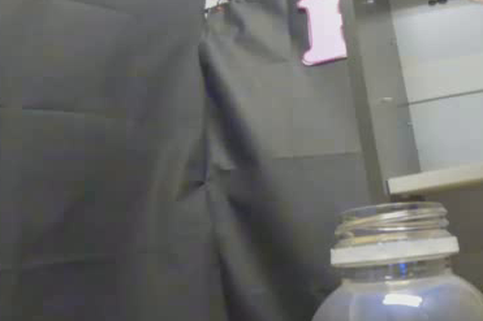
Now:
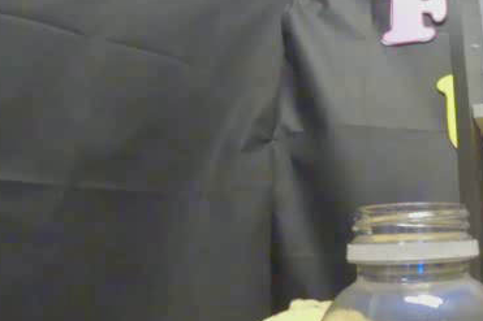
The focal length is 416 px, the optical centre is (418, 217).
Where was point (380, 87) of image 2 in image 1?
[306, 113]
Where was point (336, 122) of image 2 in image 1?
[266, 156]
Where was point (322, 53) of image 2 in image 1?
[241, 85]
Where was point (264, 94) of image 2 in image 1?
[191, 134]
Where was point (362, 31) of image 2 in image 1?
[282, 53]
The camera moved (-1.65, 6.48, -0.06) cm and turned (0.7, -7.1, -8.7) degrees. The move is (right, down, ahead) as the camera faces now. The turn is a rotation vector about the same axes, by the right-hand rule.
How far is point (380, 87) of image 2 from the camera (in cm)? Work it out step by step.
Match in image 1: (306, 113)
Lens distortion: too large to triangulate
Depth by eye ≈ 101.0 cm
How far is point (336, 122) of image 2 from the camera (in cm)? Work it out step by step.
Match in image 1: (266, 156)
Lens distortion: too large to triangulate
Depth by eye ≈ 100.6 cm
